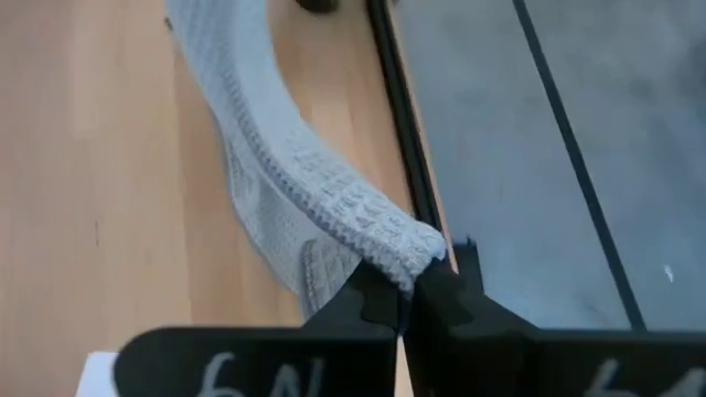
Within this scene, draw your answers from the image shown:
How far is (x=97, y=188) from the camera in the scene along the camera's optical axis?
32.6cm

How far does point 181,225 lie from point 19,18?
25.9 cm

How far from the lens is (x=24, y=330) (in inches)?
11.25

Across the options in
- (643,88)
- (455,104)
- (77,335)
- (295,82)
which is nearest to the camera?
(77,335)

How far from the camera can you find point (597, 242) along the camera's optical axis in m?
1.503

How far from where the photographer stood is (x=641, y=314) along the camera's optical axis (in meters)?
1.461

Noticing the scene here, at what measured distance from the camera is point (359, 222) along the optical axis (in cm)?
9.7

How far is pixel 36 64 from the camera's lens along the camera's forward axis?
1.118 feet

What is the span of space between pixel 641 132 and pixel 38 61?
7.263ft

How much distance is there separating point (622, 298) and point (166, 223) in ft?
5.751

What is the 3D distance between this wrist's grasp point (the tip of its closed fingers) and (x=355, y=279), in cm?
3.5

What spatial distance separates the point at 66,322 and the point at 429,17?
1705 millimetres

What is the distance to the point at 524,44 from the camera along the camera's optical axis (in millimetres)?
1704

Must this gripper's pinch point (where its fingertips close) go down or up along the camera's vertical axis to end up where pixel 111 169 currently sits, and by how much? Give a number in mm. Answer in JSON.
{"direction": "up", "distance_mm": 47}

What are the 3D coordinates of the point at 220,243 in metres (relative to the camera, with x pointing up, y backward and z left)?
(-0.042, -0.340, 0.125)

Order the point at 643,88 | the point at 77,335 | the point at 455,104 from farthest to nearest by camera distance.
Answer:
the point at 643,88 > the point at 455,104 > the point at 77,335

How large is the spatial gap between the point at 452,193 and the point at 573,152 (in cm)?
66.5

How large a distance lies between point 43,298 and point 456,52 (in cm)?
165.0

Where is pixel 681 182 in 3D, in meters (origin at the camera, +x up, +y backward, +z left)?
(0.081, -1.710, -1.586)

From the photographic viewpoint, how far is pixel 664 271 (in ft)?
5.070

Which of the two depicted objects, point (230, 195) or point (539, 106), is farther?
point (539, 106)

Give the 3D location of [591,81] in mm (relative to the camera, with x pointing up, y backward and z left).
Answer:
(577, -1734, -1172)

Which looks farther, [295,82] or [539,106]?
[539,106]

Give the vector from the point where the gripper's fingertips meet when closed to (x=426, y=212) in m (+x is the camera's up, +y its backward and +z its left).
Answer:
(0.004, -0.286, -0.072)

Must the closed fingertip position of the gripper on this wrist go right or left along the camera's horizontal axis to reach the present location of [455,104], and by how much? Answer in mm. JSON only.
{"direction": "right", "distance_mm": 424}

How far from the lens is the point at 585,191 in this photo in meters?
1.561

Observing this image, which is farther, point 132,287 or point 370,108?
point 370,108
